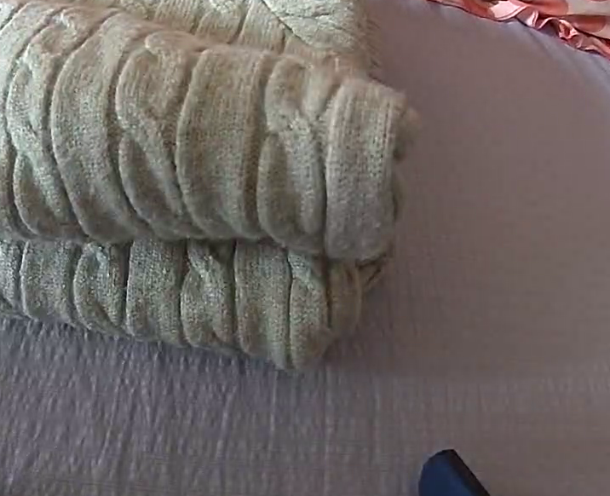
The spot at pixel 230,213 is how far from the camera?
About 10cm.
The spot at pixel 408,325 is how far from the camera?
About 14cm.
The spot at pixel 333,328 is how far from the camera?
About 11cm.
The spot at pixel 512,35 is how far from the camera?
About 30cm.
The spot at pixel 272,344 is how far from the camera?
About 11cm.
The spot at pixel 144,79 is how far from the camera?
About 9cm.
